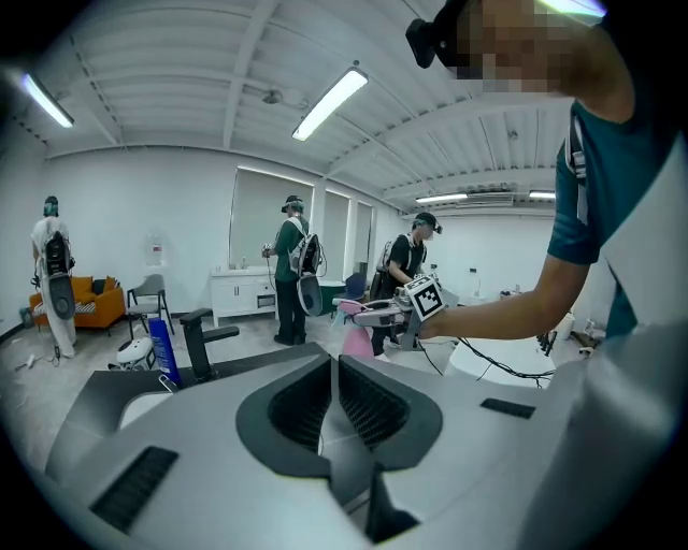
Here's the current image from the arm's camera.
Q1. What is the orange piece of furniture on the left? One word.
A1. Sofa

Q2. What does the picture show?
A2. A wide fisheye view of a white room where several people wearing headgear, some with backpacks, stand around holding or using equipment, with a grey gripper device in the foreground.

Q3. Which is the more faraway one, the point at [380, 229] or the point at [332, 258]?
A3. The point at [380, 229]

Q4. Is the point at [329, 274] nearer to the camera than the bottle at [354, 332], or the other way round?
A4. The bottle at [354, 332]

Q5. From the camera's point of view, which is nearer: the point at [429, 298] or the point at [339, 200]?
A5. The point at [429, 298]

